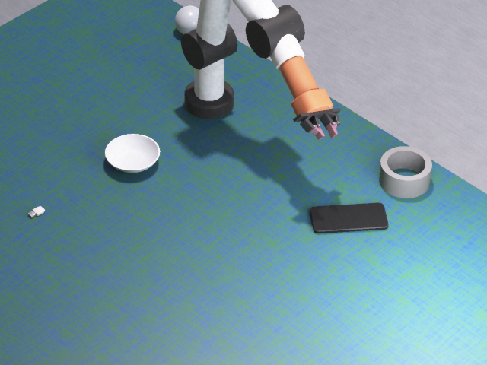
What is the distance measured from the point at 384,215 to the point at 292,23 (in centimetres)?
41.7

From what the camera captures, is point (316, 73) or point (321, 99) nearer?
point (321, 99)

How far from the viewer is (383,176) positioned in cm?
335.6

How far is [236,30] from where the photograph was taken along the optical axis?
5204 mm

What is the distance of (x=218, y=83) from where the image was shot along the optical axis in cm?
348.9

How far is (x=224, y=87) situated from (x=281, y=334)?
67.5 cm

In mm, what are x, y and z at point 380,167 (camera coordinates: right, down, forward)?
(273, -30, 3374)

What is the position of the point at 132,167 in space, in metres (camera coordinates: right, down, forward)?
(-0.223, -0.030, 3.404)

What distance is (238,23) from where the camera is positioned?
523.0 cm

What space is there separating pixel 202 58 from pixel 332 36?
1828 mm

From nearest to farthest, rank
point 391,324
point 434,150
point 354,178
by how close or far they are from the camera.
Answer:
point 391,324 < point 354,178 < point 434,150

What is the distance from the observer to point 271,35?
3.24 metres

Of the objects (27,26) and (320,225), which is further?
(27,26)

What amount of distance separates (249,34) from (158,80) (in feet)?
1.27

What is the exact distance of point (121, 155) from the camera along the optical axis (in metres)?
3.43

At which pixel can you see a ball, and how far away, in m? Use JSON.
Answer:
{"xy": [186, 19], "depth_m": 3.684}

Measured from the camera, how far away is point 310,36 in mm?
5190

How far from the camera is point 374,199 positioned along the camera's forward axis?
3352 mm
